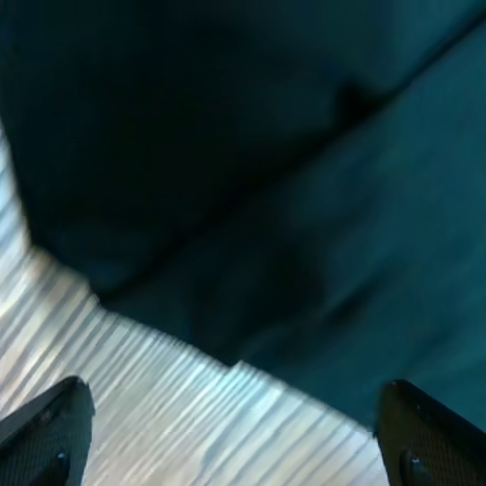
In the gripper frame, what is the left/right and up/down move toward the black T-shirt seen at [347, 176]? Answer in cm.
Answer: right by 3.5 cm and up by 3.3 cm
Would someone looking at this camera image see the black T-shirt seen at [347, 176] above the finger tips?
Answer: yep
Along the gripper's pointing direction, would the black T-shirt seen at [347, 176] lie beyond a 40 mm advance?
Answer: yep
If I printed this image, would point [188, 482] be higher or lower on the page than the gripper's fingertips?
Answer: lower
